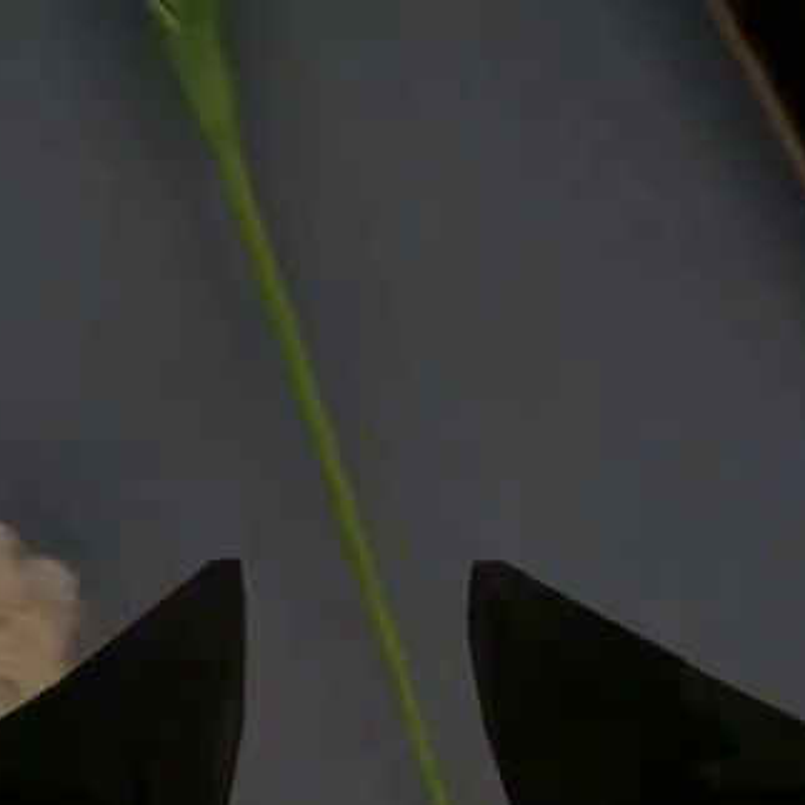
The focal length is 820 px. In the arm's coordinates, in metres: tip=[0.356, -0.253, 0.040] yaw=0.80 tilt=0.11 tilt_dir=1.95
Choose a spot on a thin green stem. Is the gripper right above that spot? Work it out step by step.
Thin green stem: pixel (313, 413)
Going straight down, the gripper lands at: (335, 502)
Error right in the picture ≈ -0.004 m
Error up in the picture ≈ 0.016 m
Picture right, in the arm's axes = (cos(yaw), sin(yaw)) = (cos(0.80), sin(0.80)) = (0.697, 0.717)
Picture up, in the arm's axes = (-sin(yaw), cos(yaw)) = (-0.717, 0.697)
Move = error right × picture right + error up × picture up = -0.004 × (0.697, 0.717) + 0.016 × (-0.717, 0.697) = (-0.014, 0.008) m
New position = tip + move = (0.356, -0.253) + (-0.014, 0.008) = (0.342, -0.245) m
Distance to move = √((-0.014)² + 0.008²) = 0.016 m
Lined up (within 0.02 m)? 0.016 < 0.02, so yes
